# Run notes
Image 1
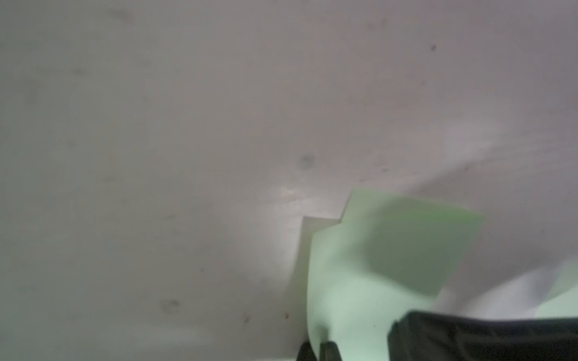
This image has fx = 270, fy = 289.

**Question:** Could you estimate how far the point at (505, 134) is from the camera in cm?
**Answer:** about 7.2 centimetres

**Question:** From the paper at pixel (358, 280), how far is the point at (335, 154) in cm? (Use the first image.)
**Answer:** about 4.8 centimetres

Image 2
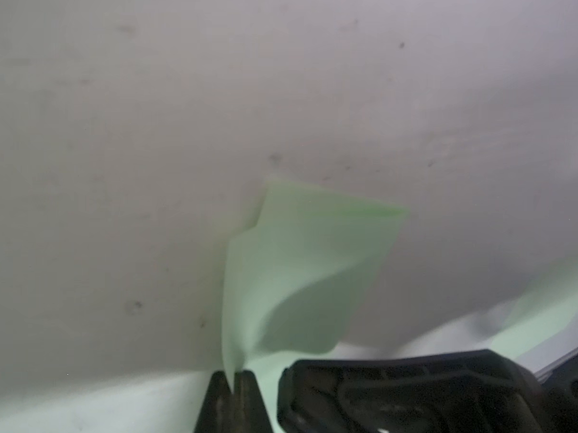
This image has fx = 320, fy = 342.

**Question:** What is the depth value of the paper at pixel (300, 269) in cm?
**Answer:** about 9.6 centimetres

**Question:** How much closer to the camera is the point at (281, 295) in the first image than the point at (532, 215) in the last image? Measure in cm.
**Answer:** 7.2 centimetres

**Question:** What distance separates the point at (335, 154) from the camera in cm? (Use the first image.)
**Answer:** about 6.0 centimetres

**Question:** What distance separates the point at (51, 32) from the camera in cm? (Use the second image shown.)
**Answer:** about 3.9 centimetres

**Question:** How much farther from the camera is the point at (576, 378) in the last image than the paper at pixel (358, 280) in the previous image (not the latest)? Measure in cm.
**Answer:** 4.5 centimetres

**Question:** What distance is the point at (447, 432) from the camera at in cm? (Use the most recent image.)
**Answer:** about 12.8 centimetres

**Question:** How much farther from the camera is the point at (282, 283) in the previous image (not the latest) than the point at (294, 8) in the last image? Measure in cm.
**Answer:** 2.3 centimetres

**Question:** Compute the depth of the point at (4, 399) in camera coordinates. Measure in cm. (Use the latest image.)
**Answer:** about 6.9 centimetres

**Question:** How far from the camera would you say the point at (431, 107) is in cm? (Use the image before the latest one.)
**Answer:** about 6.1 centimetres

